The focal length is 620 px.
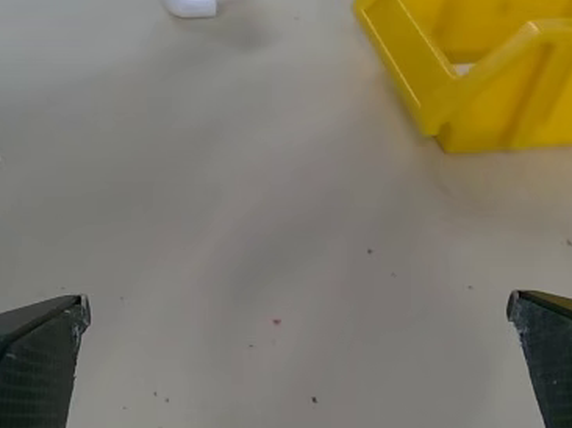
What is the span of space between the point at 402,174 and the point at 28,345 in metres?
0.254

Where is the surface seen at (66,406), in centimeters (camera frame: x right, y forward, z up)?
(-3.2, 8.8, -2.8)

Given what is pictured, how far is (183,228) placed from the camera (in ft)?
0.882

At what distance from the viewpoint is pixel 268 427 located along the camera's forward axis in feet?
0.676

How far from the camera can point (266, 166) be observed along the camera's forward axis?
11.98 inches

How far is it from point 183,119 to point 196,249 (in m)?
0.091

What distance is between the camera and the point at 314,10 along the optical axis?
421mm

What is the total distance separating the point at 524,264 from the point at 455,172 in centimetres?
6.3

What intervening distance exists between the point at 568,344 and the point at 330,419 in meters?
0.137

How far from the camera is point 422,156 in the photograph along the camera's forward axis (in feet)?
1.055

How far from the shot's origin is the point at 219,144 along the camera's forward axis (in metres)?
0.313

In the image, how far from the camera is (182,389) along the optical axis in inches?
8.40

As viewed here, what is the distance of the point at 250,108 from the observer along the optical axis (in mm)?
337

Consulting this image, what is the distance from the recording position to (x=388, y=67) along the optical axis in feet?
1.133

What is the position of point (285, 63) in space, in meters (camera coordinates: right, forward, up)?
(-0.001, 0.372, 0.088)

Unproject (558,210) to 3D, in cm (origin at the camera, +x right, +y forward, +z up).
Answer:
(13.3, 30.5, 0.2)

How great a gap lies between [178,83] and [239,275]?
14.1cm

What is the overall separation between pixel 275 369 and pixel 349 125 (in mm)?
156
